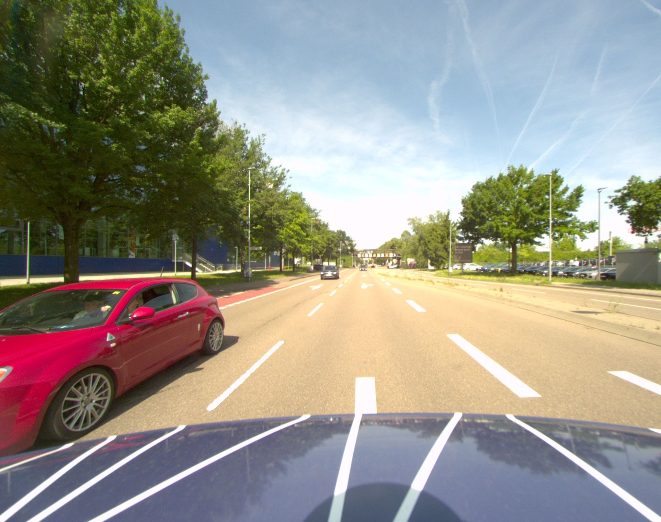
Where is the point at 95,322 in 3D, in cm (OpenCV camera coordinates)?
(-326, 87, 449)

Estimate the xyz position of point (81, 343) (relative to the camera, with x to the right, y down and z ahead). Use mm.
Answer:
(-2582, 872, 3361)

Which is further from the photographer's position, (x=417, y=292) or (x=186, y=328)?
(x=417, y=292)

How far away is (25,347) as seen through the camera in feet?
10.6

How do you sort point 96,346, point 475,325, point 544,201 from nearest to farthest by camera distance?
point 96,346 < point 475,325 < point 544,201

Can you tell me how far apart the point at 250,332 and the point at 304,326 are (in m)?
1.40

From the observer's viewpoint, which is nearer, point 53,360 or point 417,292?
point 53,360

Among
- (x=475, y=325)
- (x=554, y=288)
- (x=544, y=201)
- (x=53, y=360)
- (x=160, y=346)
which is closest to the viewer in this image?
(x=53, y=360)

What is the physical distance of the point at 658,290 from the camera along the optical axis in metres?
15.7

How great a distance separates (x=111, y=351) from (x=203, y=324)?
181 cm

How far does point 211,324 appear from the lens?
17.8 feet

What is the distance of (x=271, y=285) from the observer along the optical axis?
84.4 ft

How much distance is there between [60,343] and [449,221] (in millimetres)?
65396

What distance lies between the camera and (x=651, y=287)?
16.9m

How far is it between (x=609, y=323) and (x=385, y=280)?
2082cm

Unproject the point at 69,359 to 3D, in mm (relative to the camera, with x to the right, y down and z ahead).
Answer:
(-2453, 939, 3055)

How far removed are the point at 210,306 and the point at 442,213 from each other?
250 feet

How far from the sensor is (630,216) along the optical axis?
56.5 ft

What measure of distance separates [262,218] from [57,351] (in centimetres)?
3210

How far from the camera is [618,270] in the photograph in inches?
878

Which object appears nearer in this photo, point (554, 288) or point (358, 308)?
point (358, 308)

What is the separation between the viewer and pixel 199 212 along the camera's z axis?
2059cm

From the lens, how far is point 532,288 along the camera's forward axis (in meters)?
19.0
